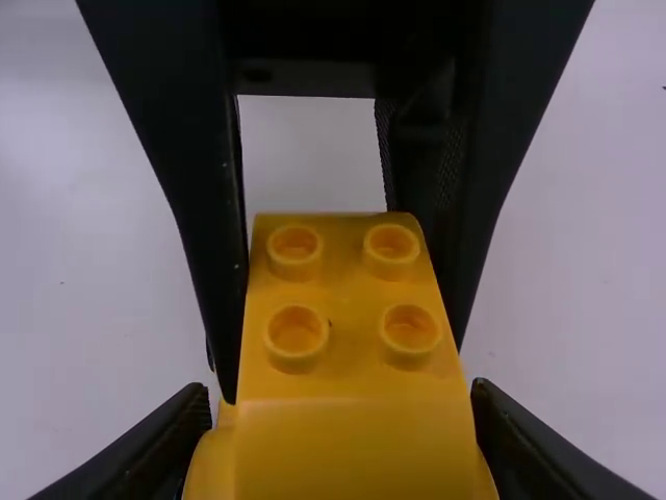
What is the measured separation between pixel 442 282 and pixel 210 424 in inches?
2.48

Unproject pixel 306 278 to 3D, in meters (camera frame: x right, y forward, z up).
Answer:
(-0.005, 0.074, -0.004)

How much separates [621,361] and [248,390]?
12.2 cm

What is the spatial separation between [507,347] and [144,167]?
6.39 inches

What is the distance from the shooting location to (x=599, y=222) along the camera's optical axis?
0.552ft

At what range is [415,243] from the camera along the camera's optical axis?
0.254ft

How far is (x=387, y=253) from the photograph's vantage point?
0.079 metres

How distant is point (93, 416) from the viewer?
10.8 centimetres

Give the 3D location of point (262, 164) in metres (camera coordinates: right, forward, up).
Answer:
(-0.032, 0.184, 0.041)

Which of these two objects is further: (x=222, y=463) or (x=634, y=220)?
(x=634, y=220)

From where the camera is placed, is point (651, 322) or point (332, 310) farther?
point (651, 322)

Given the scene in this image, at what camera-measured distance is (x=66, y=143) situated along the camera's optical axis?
190 mm

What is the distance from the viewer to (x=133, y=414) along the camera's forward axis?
4.29 inches

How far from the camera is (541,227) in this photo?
0.164m

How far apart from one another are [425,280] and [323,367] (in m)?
0.025

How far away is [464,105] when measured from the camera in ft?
0.224

